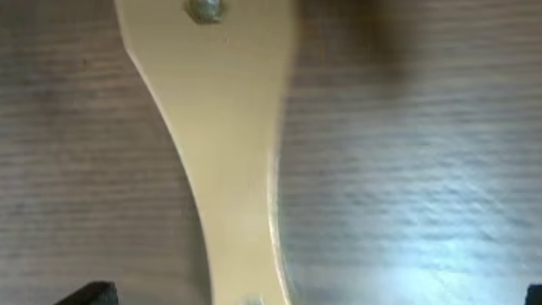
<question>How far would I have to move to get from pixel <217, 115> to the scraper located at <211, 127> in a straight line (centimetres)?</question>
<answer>0.3 centimeters</answer>
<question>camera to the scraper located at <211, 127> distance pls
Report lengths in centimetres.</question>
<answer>10.5 centimeters</answer>
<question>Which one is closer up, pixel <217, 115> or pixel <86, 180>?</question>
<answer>Pixel <217, 115></answer>
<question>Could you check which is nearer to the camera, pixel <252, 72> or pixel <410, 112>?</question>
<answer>Pixel <252, 72></answer>
